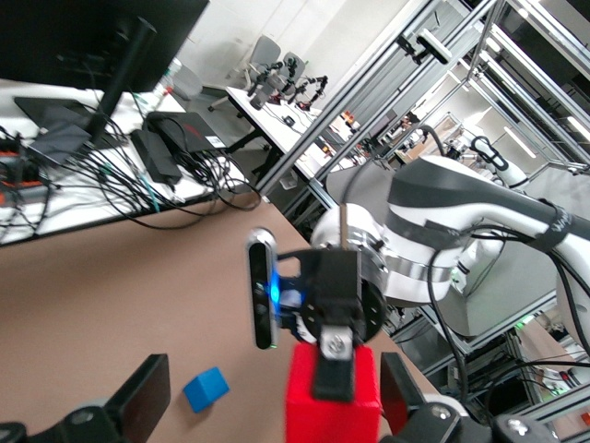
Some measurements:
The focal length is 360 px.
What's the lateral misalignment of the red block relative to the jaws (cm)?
right: 2 centimeters
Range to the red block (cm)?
24 centimeters
